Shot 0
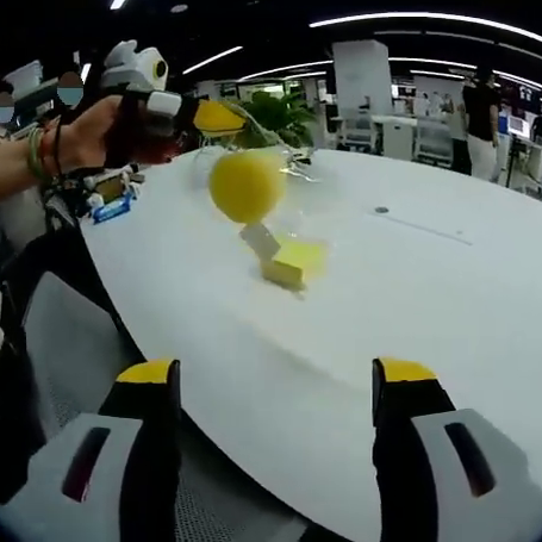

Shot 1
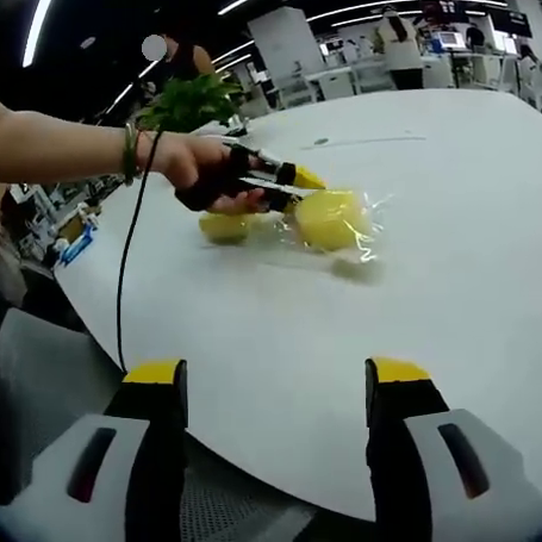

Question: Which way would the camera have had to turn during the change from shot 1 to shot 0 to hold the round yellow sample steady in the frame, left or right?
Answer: Left

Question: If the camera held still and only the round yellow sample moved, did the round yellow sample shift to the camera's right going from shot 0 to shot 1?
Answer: Yes

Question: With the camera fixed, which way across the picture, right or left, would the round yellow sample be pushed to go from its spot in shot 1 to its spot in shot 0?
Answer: Left

